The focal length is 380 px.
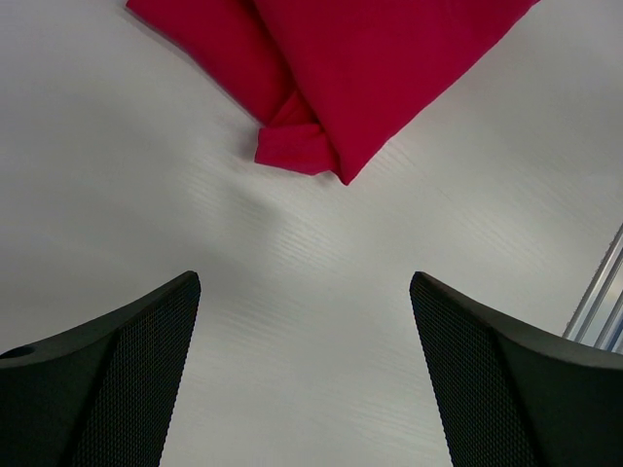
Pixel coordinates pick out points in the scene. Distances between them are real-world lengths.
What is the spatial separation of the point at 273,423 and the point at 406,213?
16.7 cm

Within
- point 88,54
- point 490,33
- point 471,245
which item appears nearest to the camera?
point 88,54

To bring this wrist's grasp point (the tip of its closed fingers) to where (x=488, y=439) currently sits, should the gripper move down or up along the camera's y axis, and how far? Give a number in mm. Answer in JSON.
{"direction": "down", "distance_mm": 29}

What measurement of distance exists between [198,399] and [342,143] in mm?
173

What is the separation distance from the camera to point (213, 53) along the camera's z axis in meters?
0.19

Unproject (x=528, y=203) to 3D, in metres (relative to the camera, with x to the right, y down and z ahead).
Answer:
(0.171, -0.025, 0.302)

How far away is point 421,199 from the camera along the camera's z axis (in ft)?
0.87

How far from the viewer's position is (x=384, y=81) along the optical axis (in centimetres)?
20.3

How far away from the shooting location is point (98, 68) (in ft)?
0.61

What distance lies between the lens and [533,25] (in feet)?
0.90

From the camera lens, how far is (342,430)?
0.27 metres

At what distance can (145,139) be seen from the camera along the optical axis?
0.650ft

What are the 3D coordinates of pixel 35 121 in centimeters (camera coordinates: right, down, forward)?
(-13.2, -5.5, 18.0)

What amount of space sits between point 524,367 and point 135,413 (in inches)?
3.54

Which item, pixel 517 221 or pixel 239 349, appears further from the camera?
pixel 517 221

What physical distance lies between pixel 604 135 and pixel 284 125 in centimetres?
28.9

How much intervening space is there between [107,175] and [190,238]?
0.05 m

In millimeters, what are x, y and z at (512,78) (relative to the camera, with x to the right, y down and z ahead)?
(146, -115, 276)

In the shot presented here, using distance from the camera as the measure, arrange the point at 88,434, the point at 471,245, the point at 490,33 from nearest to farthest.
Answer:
the point at 88,434 → the point at 490,33 → the point at 471,245

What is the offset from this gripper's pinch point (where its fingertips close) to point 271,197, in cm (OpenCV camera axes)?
(-2.1, -4.1, 7.7)

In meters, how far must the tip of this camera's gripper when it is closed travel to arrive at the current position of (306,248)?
0.09

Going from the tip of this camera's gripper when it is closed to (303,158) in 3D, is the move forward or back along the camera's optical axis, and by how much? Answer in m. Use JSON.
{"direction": "forward", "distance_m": 0.054}

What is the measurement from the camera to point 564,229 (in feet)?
1.05

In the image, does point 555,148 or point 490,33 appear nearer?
point 490,33

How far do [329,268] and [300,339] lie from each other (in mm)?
50

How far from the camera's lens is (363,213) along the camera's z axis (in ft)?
0.82

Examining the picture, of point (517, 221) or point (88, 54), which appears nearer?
point (88, 54)
